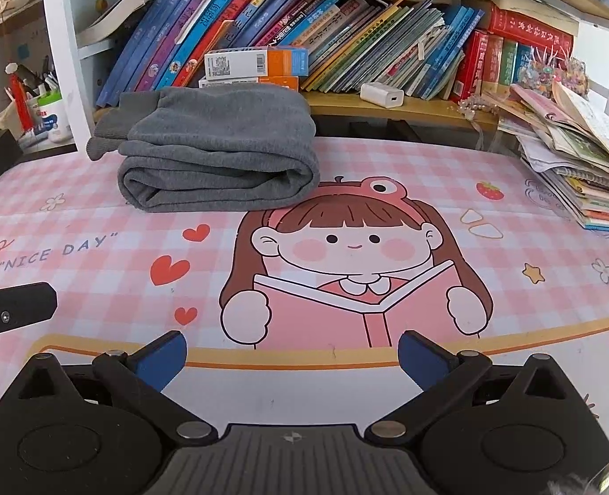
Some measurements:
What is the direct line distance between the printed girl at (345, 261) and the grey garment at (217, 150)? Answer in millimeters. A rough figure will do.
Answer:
About 144mm
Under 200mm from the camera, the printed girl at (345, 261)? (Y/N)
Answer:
N
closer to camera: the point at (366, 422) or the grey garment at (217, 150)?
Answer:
The point at (366, 422)
